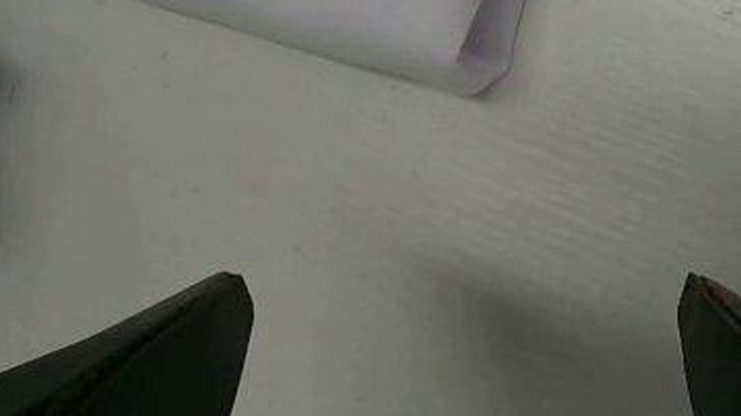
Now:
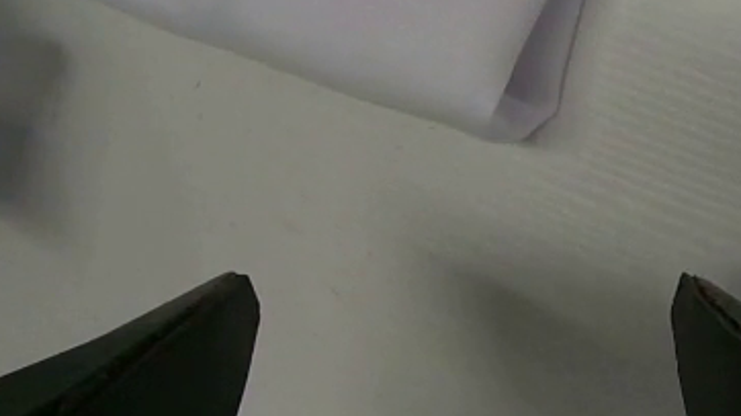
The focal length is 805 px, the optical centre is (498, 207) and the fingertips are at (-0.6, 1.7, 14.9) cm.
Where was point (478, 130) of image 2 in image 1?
[438, 82]
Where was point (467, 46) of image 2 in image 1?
[428, 4]
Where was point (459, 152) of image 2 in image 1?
[420, 115]
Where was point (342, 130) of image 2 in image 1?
[309, 91]
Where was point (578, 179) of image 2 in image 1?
[530, 137]
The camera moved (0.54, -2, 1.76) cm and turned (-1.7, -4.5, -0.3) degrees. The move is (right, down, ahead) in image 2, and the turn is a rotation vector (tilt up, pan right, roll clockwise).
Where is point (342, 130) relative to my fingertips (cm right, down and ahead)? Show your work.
Same point in image 1: (309, 91)
Lens distortion: small
Corrected for the turn = (309, 91) rotated by (1.7, 4.5, 0.3) degrees = (375, 68)
Disparity in y = 68 − 130 = -62 px
Pixels from centre = 68 − 207 = -139 px
Depth = (focal length × move down − pixels from centre × move ahead) / disparity = (805 × (-2) − (-139) × 1.76) / (-62) = (-1610 − (-244.64)) / (-62) = -1365.36 / (-62) = 22.0 cm
Right of the camera = (x − centre x) × depth / focal length = (342 − 498) × 22.0 / 805 = -4.3 cm
Down from the camera = (y − centre y) × depth / focal length = (130 − 207) × 22.0 / 805 = -2.1 cm
From the fingertips = (right, down, depth) − fingertips = (-4.3, -2.1, 22.0) − (-0.6, 1.7, 14.9) = (-3.7, -3.8, 7.1) cm
Would closing now pinch that exact spot? no
